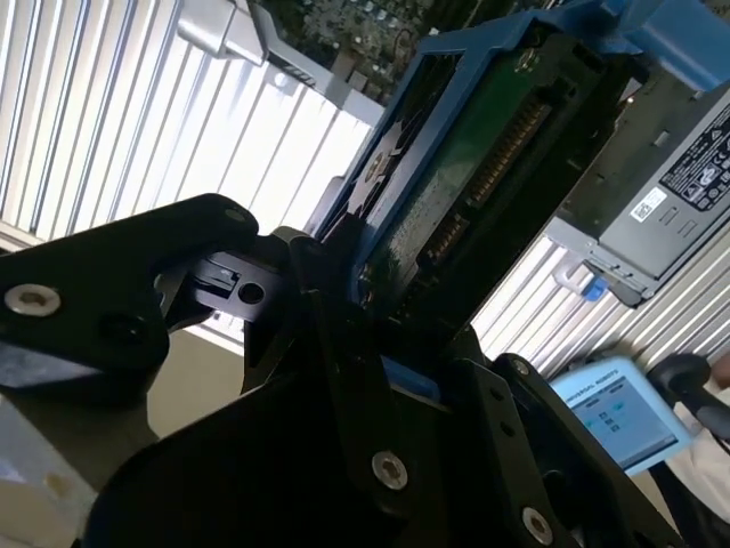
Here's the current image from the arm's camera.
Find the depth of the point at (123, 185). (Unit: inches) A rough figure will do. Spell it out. Twenty-one inches.
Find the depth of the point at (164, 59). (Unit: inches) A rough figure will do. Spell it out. Eighteen inches.
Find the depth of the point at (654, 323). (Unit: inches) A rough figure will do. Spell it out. Twenty-two inches.
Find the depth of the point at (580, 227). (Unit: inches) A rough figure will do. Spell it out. Fourteen inches.
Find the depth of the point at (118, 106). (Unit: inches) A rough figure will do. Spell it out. Nineteen inches.
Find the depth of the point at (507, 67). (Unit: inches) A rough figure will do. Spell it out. Four inches.
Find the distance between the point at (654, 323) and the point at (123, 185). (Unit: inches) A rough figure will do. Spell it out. Twenty-six inches.
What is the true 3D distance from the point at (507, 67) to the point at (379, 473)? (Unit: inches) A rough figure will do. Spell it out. Four inches.
